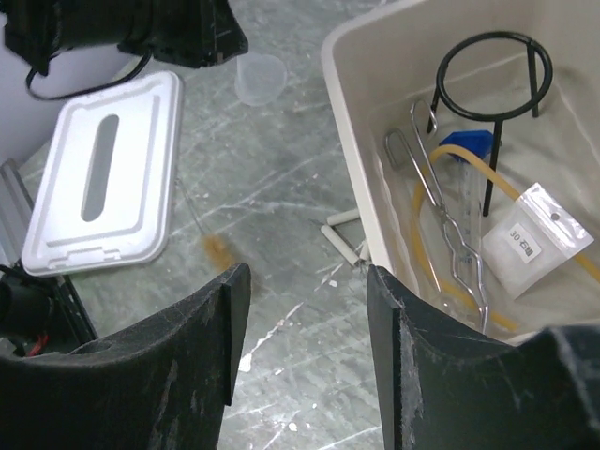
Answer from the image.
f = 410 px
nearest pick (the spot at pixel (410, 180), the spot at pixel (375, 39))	the spot at pixel (375, 39)
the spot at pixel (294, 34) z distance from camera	56 cm
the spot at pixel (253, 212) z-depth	49 cm
